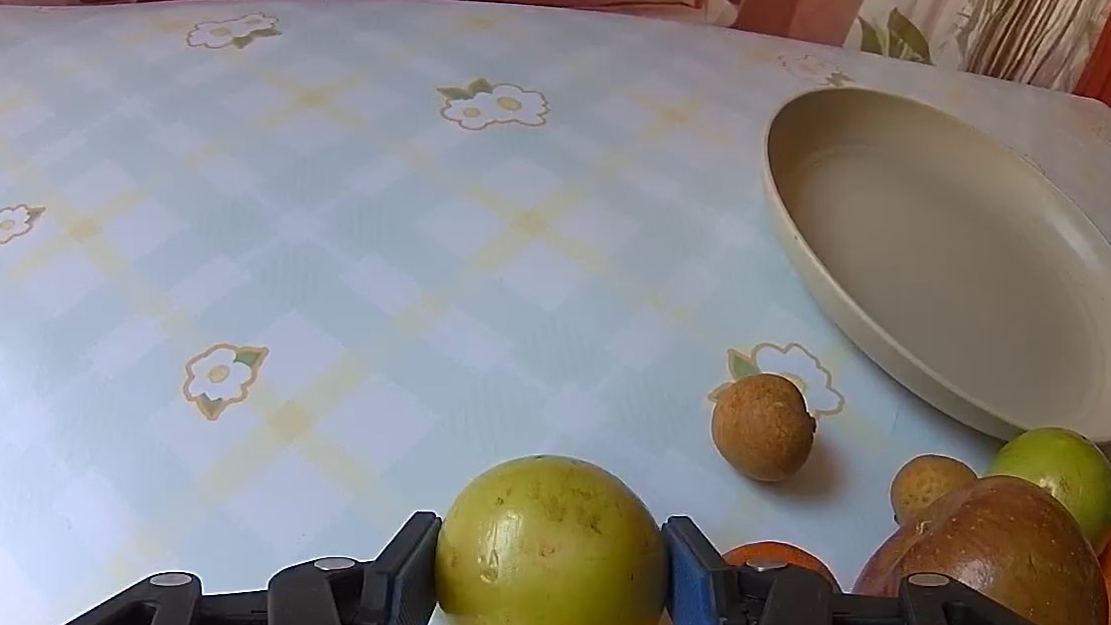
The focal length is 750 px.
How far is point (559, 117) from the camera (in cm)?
29.5
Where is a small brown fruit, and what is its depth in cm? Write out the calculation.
Location: (764, 428)
Opposite edges: (737, 381), (788, 476)
Apparent size = sqrt((788 - 737)**2 + (476 - 381)**2) = 108 px
Physical size ~ 2.8 cm
Distance = focal length * physical size / apparent size = 750 * 2.8 / 108 = 19.4 cm
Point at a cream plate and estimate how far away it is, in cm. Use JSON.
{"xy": [941, 253], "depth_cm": 27.7}
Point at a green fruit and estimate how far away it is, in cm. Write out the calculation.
Location: (548, 554)
Opposite edges: (435, 569), (666, 569)
Apparent size = 666 - 435 = 231 px
Physical size ~ 4.2 cm
Distance = focal length * physical size / apparent size = 750 * 4.2 / 231 = 13.6 cm
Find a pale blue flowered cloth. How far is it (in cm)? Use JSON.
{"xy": [210, 289], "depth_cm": 20.8}
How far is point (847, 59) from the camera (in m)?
0.404
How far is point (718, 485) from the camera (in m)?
0.196
